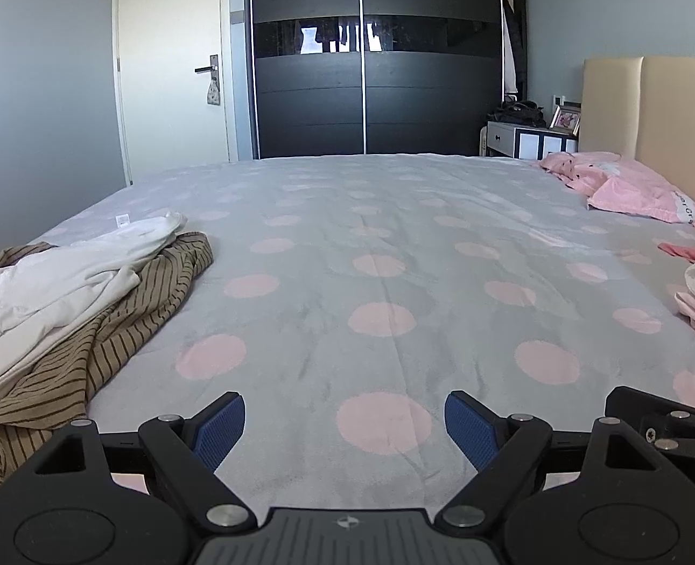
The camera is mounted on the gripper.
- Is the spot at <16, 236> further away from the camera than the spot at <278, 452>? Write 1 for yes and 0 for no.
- 1
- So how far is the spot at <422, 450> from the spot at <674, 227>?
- 39.6 inches
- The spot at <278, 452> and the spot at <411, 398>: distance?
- 4.7 inches
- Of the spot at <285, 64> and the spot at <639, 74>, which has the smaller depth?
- the spot at <639, 74>
